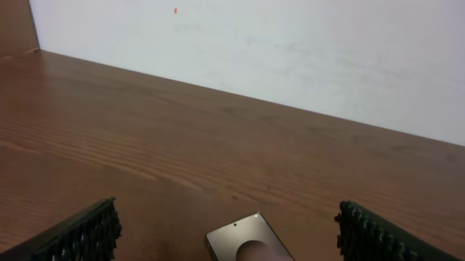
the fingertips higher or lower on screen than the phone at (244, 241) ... higher
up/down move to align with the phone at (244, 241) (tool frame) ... 6 in down
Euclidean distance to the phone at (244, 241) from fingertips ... 7 in
